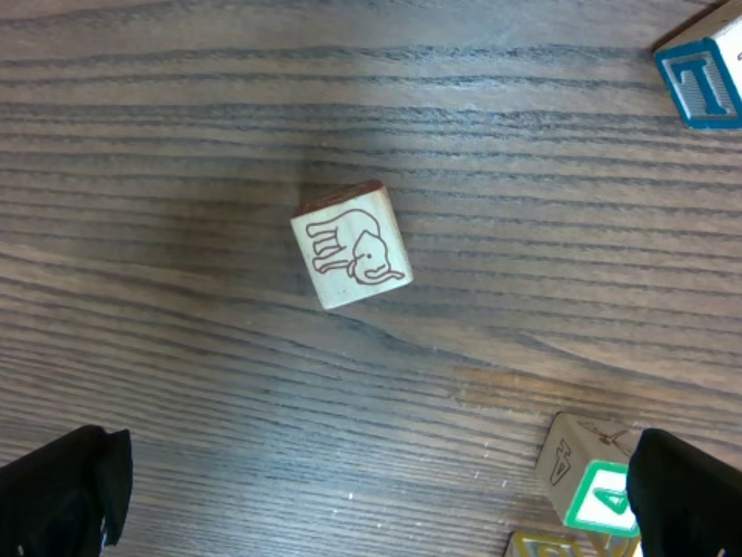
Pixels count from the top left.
open gripper how much for the elephant cube at <347, 231>?
Answer: Approximately 2.9 centimeters
Any idea how far the elephant drawing at <360, 257> is from the elephant cube at <347, 231>?
Answer: Approximately 0.9 centimeters
